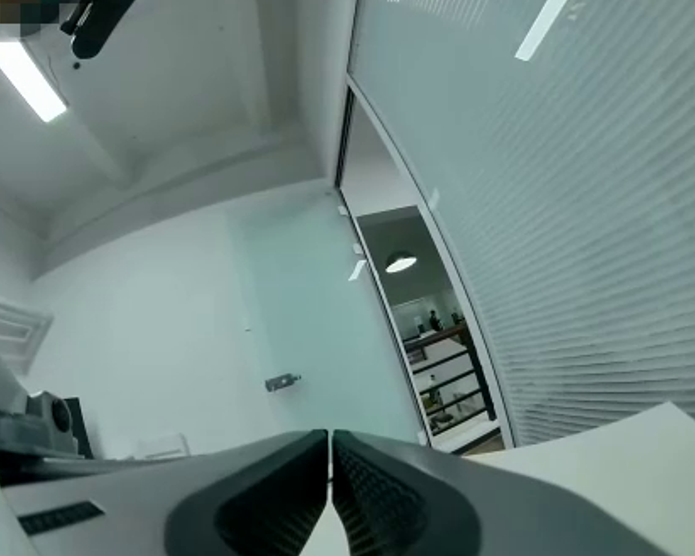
* **the spot at [525, 386] vs the spot at [259, 430] farther:** The spot at [259, 430]
* **distance from camera to the spot at [203, 310]:** 1.47 m
* **depth of the spot at [254, 315]:** 1.50 m
* **distance between the spot at [259, 430] and the spot at [200, 267]:** 1.10 m
* **farther target (the spot at [142, 294], the spot at [286, 71]):** The spot at [286, 71]
* **d(the spot at [203, 310], the spot at [142, 294]):** 0.50 m
* **range the spot at [286, 71] to the spot at [254, 315]:** 2.00 m
* **depth of the spot at [200, 267]:** 1.56 m
